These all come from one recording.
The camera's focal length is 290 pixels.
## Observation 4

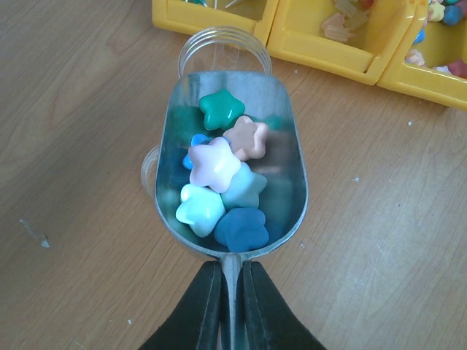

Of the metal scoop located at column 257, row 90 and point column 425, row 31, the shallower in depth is the metal scoop located at column 257, row 90.
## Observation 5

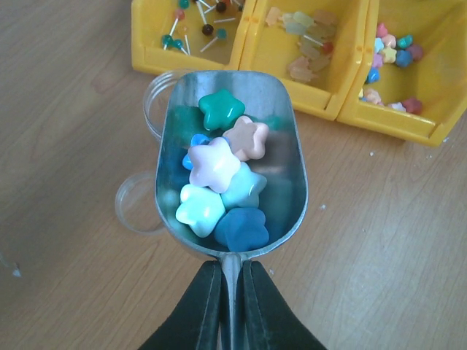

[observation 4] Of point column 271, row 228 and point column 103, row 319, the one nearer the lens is point column 271, row 228.
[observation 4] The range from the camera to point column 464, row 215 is 30 cm.
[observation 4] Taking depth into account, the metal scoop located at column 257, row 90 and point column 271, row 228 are 7 cm apart.
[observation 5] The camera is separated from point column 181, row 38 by 37 cm.
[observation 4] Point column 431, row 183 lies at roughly 30 cm from the camera.
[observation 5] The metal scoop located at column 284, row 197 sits 12 cm from the camera.
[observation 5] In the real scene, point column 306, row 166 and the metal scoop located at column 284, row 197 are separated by 22 cm, point to point.
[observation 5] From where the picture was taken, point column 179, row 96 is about 14 cm away.
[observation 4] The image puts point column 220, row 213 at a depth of 12 cm.
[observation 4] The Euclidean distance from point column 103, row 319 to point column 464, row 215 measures 37 cm.
